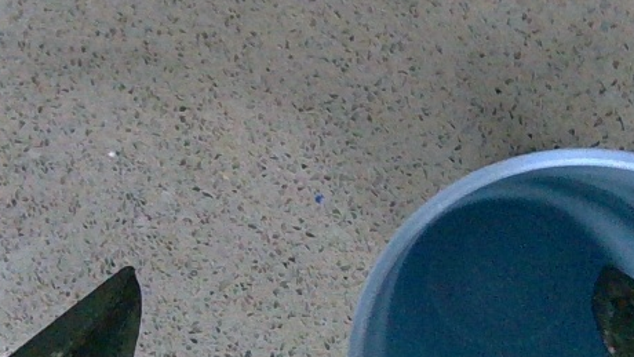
Input: Does the TCP fall short of the blue cup after 0.05 meters along its heading? Return a boolean.
Output: True
Input: How far must I translate sideways so my jaws align with the blue cup?
Output: The arm's lateral step to align the jaws with the blue cup is 0.066 meters to the right.
